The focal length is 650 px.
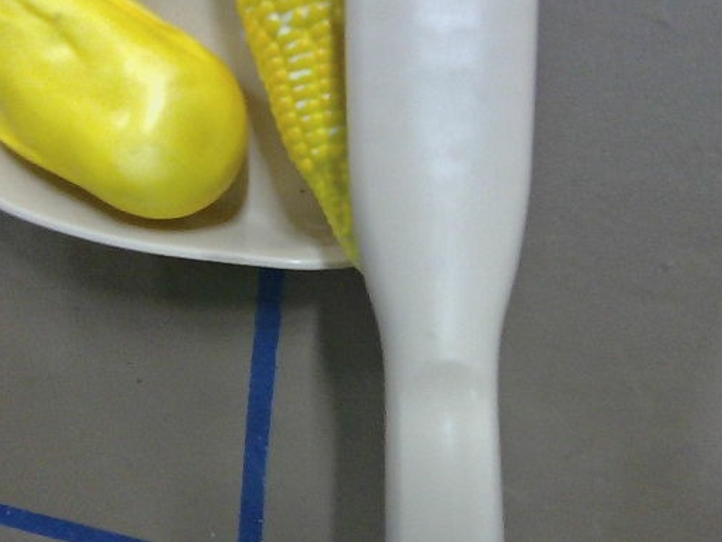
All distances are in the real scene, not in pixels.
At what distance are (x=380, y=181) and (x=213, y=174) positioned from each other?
7.7 centimetres

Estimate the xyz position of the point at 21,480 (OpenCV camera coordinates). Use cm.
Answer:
(-14.3, 8.9, 27.7)

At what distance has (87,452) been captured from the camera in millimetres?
267

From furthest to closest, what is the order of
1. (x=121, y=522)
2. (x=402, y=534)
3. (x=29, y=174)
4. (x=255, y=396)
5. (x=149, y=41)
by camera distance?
(x=121, y=522) → (x=255, y=396) → (x=29, y=174) → (x=149, y=41) → (x=402, y=534)

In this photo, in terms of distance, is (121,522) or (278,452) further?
(121,522)

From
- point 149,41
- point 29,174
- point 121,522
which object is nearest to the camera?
point 149,41

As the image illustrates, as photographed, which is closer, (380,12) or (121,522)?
(380,12)

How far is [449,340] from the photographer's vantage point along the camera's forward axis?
0.134 m

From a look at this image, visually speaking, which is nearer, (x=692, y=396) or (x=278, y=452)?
(x=692, y=396)

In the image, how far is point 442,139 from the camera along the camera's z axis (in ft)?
0.441

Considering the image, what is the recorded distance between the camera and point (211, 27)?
22.4 centimetres

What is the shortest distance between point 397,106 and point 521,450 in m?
0.138

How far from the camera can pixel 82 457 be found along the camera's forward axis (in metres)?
0.268

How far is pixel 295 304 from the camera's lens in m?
0.236

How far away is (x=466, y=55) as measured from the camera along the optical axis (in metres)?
0.134

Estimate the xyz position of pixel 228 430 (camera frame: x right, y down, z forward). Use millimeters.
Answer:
(-50, 61, 250)

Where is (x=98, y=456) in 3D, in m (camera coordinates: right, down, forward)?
(-0.106, 0.075, 0.266)

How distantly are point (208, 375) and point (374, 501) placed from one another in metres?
0.078

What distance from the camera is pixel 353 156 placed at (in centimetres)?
14.5

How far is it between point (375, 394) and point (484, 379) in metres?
0.103

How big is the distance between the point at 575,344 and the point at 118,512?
0.193 m

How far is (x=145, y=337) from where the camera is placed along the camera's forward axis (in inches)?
9.96

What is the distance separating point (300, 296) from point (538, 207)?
0.088 meters
